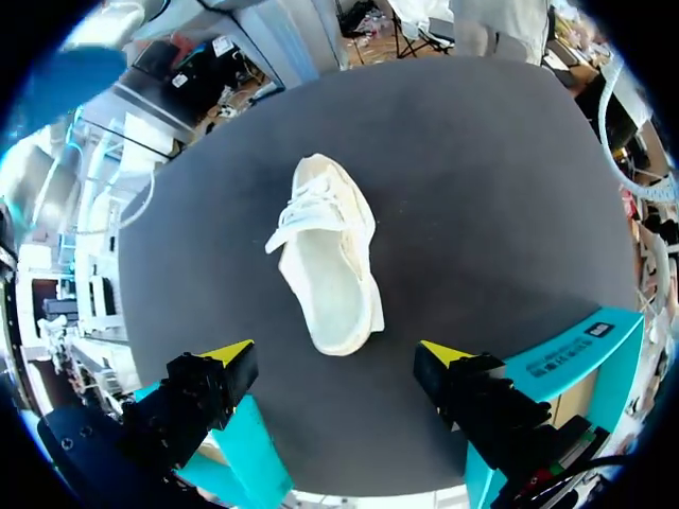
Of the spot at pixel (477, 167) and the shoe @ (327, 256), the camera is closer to the shoe @ (327, 256).
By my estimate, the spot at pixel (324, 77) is 38 cm from the camera.
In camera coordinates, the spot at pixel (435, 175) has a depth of 32 cm.
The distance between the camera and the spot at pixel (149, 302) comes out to 49 cm.
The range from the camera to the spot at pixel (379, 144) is 34 cm.
